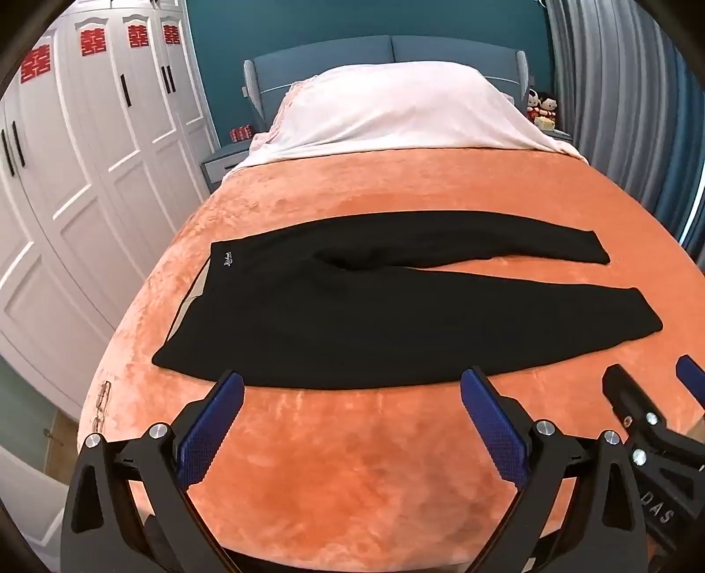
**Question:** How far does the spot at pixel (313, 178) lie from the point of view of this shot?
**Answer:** 80.6 cm

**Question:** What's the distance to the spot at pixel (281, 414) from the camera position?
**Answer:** 28.8 cm

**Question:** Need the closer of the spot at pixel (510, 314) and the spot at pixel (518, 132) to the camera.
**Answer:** The spot at pixel (510, 314)

